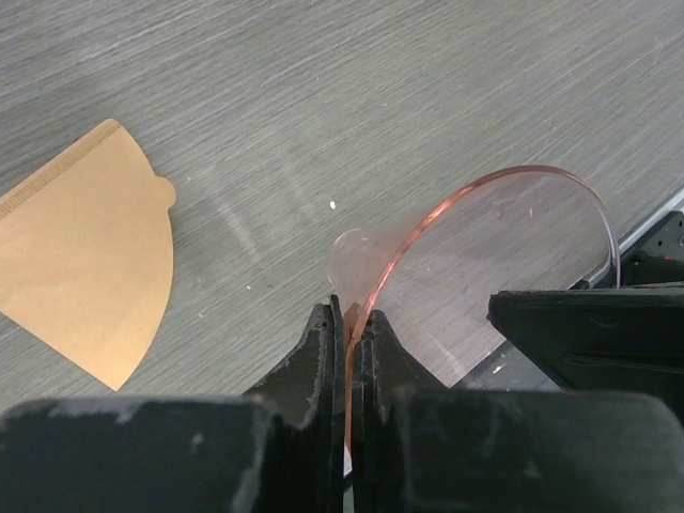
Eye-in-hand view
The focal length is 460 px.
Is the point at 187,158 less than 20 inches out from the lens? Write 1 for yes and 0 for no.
1
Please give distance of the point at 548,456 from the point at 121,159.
approx. 11.1 inches
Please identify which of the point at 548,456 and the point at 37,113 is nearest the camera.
the point at 548,456
